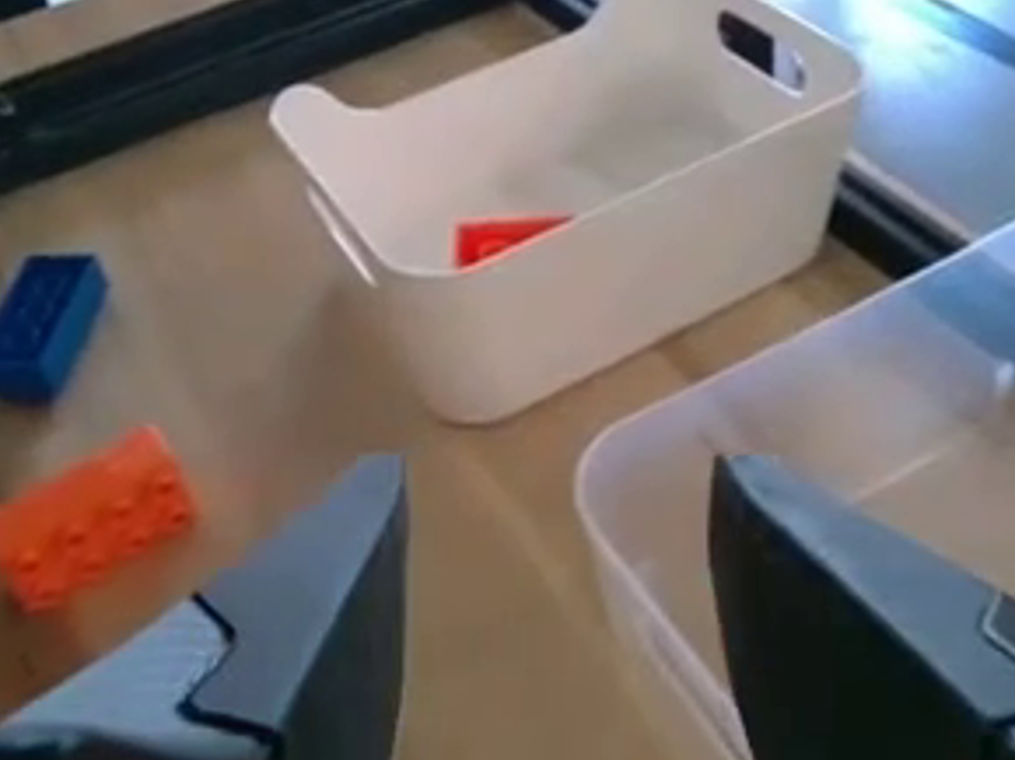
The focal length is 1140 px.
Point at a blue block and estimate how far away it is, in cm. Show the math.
Position in the image: (33, 341)
Edges: (1, 398), (82, 258)
Size in the image = sqrt((82 - 1)^2 + (398 - 258)^2) = 162 px
Actual size: about 6.8 cm
Distance from the camera = focal length * actual size / size in the image = 1140 * 6.8 / 162 = 47.9 cm
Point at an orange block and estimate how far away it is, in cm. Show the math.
Position in the image: (78, 523)
Edges: (63, 473), (115, 568)
Size in the image = sqrt((115 - 63)^2 + (568 - 473)^2) = 108 px
Actual size: about 3.7 cm
Distance from the camera = focal length * actual size / size in the image = 1140 * 3.7 / 108 = 39.1 cm
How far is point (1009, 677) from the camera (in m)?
0.064
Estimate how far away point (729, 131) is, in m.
0.509
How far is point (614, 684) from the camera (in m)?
0.335
